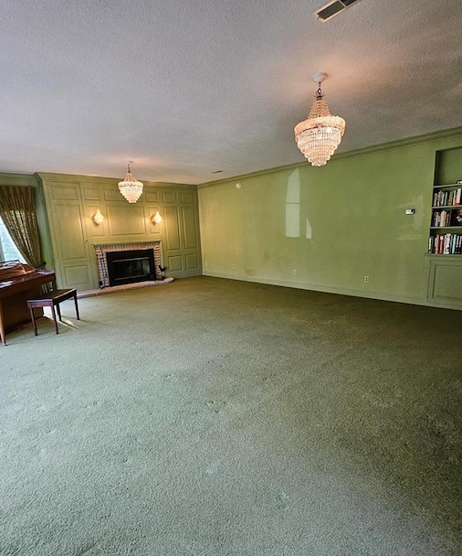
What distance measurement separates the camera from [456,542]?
4.24ft

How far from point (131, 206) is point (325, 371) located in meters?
6.60

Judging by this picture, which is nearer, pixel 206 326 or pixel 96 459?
pixel 96 459

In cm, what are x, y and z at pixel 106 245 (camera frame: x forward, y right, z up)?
(748, -297, 76)

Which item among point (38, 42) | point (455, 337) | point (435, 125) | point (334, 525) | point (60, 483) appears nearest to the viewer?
point (334, 525)

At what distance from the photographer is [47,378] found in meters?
3.06

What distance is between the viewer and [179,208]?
8.71m

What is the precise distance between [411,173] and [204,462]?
5217 millimetres

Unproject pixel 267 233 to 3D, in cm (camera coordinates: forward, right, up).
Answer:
(727, 87, 104)

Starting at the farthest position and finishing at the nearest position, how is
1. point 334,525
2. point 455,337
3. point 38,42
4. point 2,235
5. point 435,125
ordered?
point 2,235 > point 435,125 > point 455,337 > point 38,42 > point 334,525

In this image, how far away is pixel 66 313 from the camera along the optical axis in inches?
220

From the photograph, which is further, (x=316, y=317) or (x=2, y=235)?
(x=2, y=235)

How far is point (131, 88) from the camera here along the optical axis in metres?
2.94

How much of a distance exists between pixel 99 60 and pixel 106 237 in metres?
5.49

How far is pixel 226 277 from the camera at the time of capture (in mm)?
8594

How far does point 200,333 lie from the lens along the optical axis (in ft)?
13.6

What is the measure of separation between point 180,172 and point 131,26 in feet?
16.2

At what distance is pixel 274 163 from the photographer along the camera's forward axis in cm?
628

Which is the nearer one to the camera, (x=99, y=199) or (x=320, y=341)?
(x=320, y=341)

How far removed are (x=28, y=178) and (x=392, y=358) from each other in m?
7.58

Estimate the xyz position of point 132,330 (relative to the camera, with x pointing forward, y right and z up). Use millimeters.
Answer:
(4387, -1387, -756)

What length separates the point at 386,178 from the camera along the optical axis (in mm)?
5211

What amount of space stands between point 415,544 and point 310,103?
3.67 metres
